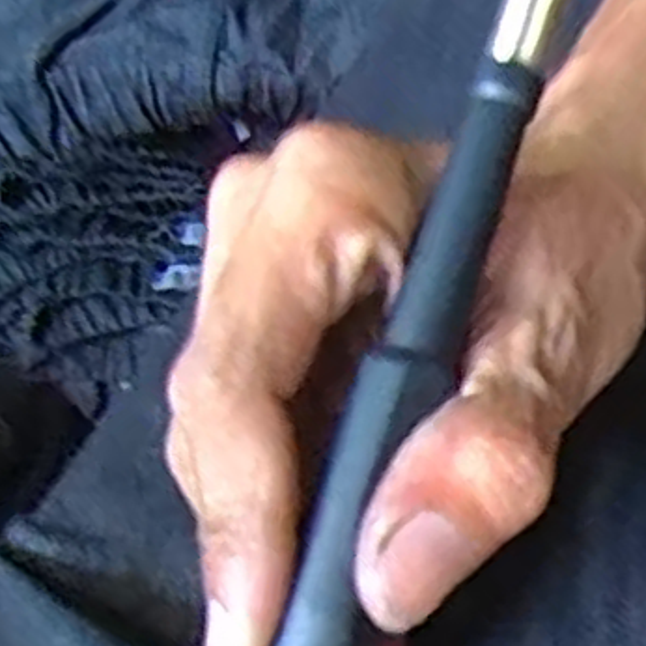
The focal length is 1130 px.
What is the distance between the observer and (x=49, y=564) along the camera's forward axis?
0.255m

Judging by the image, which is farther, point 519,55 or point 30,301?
point 30,301

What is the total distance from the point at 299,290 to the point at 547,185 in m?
0.063

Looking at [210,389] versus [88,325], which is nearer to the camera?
[210,389]

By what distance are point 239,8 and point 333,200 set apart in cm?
37.7

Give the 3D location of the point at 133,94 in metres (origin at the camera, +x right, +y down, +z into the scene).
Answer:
(-0.090, -0.110, 0.556)

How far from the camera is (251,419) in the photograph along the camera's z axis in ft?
0.608

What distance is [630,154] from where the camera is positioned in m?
0.246

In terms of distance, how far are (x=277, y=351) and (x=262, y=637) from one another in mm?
46

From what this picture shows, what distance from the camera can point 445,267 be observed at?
0.204m

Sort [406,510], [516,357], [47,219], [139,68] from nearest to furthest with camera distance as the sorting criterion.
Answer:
[406,510] < [516,357] < [139,68] < [47,219]

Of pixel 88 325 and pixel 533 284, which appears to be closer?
pixel 533 284

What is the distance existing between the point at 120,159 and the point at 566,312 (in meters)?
0.576

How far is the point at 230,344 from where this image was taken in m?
0.189

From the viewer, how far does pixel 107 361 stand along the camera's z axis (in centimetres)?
78.7

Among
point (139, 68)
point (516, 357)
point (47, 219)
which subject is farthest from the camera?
point (47, 219)

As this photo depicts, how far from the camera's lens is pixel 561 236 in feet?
0.725

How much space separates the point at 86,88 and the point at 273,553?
1.395ft

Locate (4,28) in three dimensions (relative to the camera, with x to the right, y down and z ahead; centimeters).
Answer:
(-15.7, -14.5, 58.0)

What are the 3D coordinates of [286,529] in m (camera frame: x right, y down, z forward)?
(-0.006, 0.034, 0.186)

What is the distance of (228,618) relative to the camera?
18.4 cm

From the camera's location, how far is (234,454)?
0.185 m
